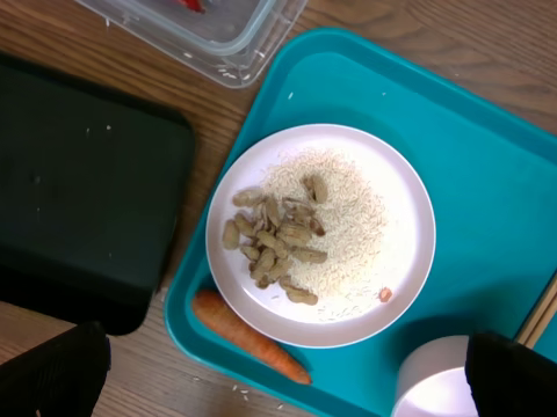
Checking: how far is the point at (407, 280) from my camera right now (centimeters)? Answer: 31.7 cm
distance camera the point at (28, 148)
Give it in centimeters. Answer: 32.1 cm
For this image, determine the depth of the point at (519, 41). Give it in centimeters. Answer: 30.0 cm
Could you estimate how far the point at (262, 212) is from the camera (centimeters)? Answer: 31.1 cm
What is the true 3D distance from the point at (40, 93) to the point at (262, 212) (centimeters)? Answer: 20.9 cm
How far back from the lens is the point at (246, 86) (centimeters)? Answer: 31.1 cm
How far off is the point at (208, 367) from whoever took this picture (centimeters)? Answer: 34.7 cm
